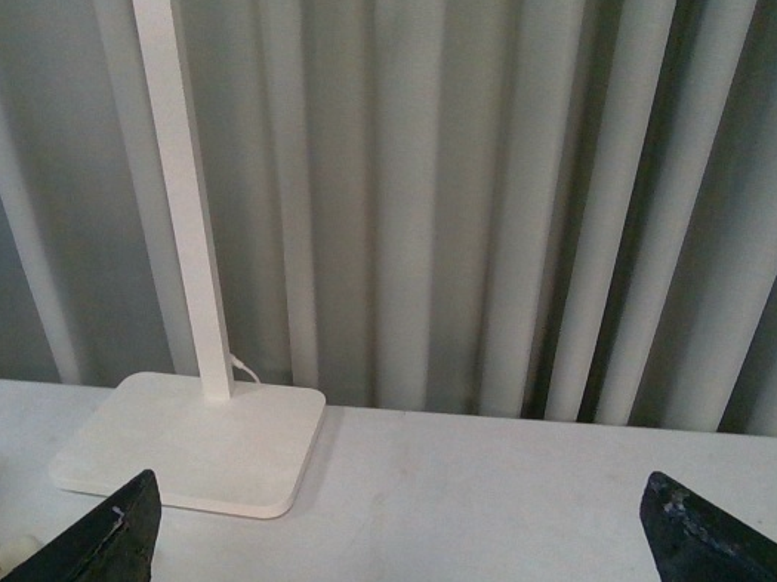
**Find the lamp stand. Give the pixel, then the depth in centimeters. Write 'unknown' for anything that's not in the picture.**
(x=194, y=442), 52.2 centimeters

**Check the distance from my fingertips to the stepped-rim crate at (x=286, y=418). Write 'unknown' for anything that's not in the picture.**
unknown

